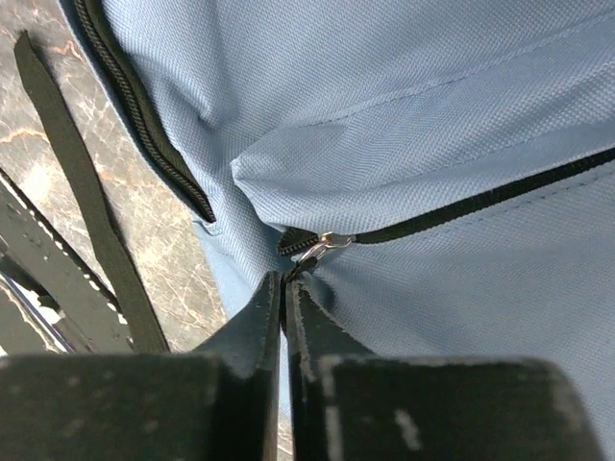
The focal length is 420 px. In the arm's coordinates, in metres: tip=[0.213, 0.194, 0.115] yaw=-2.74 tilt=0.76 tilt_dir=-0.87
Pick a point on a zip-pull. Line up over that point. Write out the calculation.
Zip-pull: pixel (319, 248)
Going straight down, the gripper lands at: (333, 230)
Error right in the picture ≈ 0.011 m (as if seen from straight overhead; perspective puts the point's pixel left of the landing spot)
Error up in the picture ≈ 0.011 m (as if seen from straight overhead; perspective puts the point's pixel below the landing spot)
Picture right, in the arm's axes = (cos(yaw), sin(yaw)) = (cos(-2.74), sin(-2.74)) = (-0.920, -0.391)
Picture up, in the arm's axes = (-sin(yaw), cos(yaw)) = (0.391, -0.920)
Move = error right × picture right + error up × picture up = 0.011 × (-0.920, -0.391) + 0.011 × (0.391, -0.920) = (-0.006, -0.014) m
Goal = tip + move = (0.213, 0.194) + (-0.006, -0.014) = (0.207, 0.180) m
Distance to move = √((-0.006)² + (-0.014)²) = 0.015 m
Already lined up (within 0.02 m)? 0.015 < 0.02, so yes
